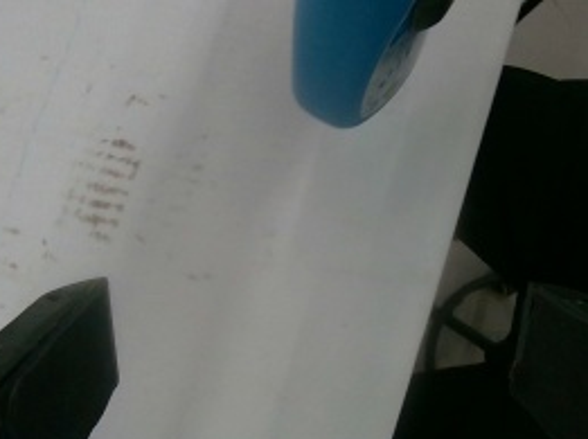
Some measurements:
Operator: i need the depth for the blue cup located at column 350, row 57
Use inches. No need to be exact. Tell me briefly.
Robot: Around 7 in.
